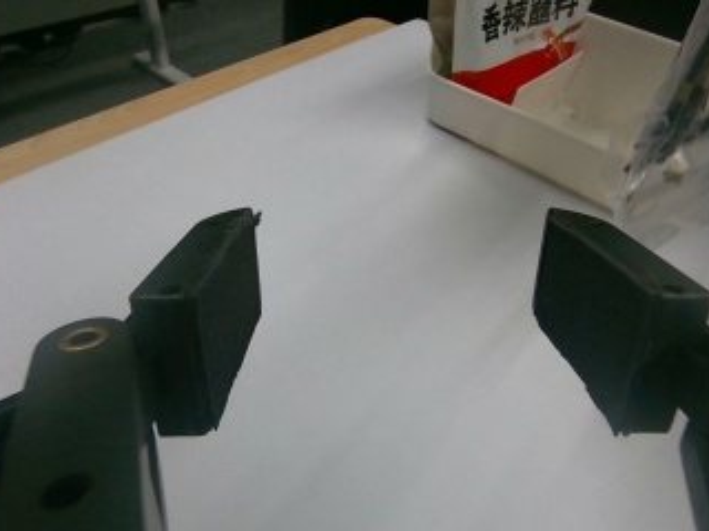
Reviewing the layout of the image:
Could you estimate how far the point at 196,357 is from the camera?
7.6 centimetres

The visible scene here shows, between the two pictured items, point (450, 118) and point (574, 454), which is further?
point (450, 118)

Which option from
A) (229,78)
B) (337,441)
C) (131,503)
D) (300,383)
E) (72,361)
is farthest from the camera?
(229,78)

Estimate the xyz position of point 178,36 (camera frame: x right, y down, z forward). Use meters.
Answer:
(-0.751, -0.981, 2.071)

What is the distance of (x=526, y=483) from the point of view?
0.750 ft

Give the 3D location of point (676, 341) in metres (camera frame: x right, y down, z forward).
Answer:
(0.050, 0.012, 0.073)

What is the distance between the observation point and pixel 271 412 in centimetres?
24.3

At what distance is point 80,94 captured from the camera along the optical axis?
1.69m

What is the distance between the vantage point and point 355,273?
314 mm

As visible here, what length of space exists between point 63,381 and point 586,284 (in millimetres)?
85

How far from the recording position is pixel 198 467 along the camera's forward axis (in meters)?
0.22

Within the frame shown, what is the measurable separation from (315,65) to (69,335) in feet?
1.63

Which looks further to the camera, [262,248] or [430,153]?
[430,153]

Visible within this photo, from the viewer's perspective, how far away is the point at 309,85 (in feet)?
1.59

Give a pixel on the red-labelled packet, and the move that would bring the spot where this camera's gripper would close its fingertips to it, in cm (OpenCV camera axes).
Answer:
(504,38), offset (11.5, -18.3, 28.3)

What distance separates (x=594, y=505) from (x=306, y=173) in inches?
11.36

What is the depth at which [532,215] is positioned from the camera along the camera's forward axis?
1.216 ft

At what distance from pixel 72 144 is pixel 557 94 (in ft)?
1.40
